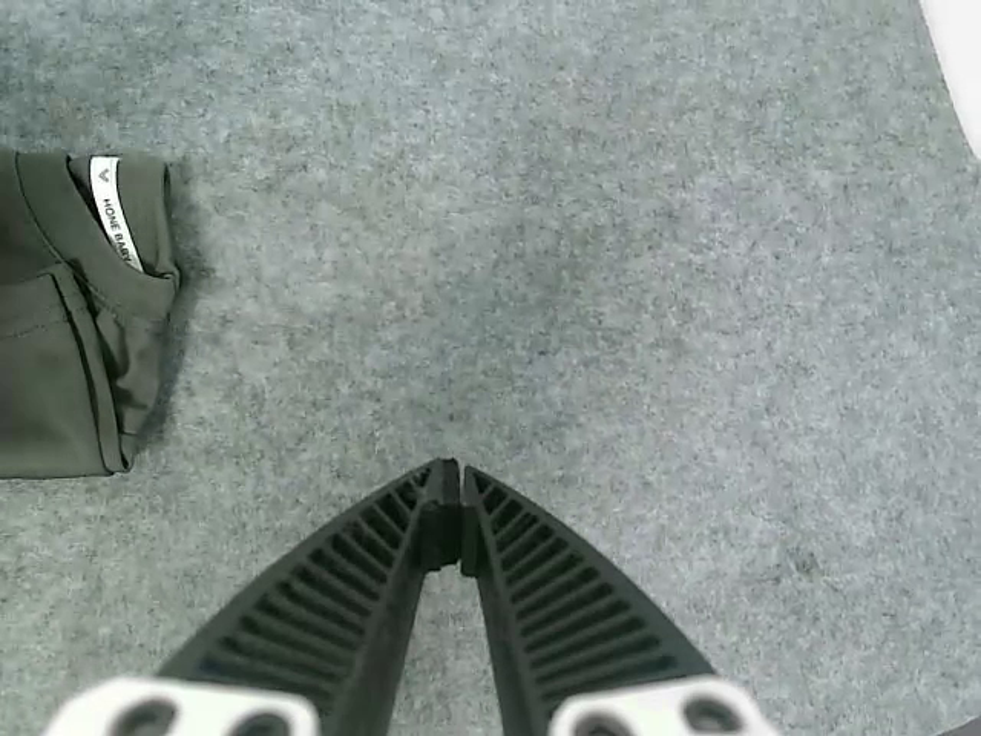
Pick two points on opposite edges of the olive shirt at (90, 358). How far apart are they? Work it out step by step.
Physical size: about 13.2 cm
Opposite edges: (90, 157), (90, 476)
Size in pixels = 476 - 157 = 319 px
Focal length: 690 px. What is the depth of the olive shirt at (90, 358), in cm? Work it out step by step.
Distance from the camera = focal length * physical size / size in pixels = 690 * 13.2 / 319 = 28.6 cm
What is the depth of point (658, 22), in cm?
39.1
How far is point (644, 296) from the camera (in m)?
0.359
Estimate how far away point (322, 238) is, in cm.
32.0
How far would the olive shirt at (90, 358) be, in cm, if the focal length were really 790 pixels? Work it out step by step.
Distance from the camera = focal length * physical size / size in pixels = 790 * 13.2 / 319 = 32.7 cm
